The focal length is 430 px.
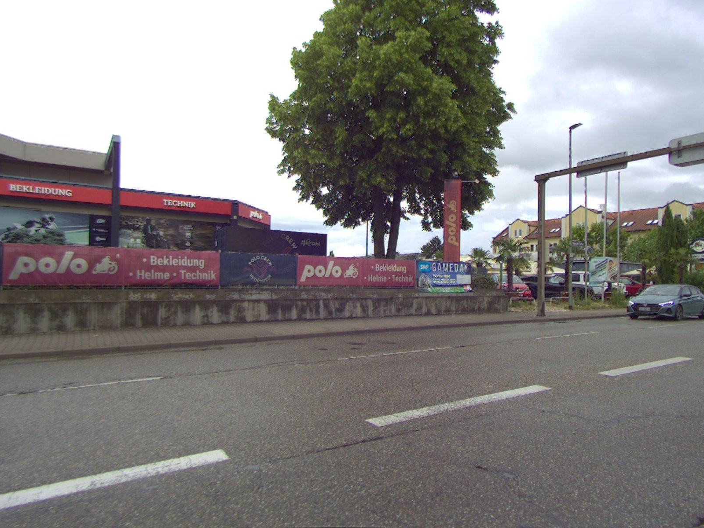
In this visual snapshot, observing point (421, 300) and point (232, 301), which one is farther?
point (421, 300)

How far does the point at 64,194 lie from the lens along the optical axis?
2382cm

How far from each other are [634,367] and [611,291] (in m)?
20.7

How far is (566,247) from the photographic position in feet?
70.9

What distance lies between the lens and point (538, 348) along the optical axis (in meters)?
8.92

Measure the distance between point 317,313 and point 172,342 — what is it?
537 cm

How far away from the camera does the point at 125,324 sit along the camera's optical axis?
10.9m

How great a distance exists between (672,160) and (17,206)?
29786mm

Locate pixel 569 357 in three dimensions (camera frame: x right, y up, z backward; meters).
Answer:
(3.92, -1.61, -7.91)

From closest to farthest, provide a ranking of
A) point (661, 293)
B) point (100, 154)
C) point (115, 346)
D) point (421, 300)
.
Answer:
point (115, 346)
point (421, 300)
point (661, 293)
point (100, 154)

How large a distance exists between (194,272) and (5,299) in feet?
14.0

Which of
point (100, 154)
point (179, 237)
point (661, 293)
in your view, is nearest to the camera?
point (661, 293)

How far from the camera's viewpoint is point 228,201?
28.9 meters

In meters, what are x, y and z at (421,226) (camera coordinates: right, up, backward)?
(4.14, 2.15, -26.18)

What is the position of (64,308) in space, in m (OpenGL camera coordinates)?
(-6.90, -1.02, -10.22)

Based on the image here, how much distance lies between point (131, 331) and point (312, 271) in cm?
573

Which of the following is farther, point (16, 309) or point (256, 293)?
point (256, 293)

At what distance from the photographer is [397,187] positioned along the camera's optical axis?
22892mm

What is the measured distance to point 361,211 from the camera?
26.9 meters

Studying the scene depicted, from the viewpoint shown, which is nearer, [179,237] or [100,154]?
[179,237]

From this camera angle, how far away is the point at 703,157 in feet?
45.3

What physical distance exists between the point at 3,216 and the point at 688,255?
43.0m

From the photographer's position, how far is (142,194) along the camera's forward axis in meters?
26.1
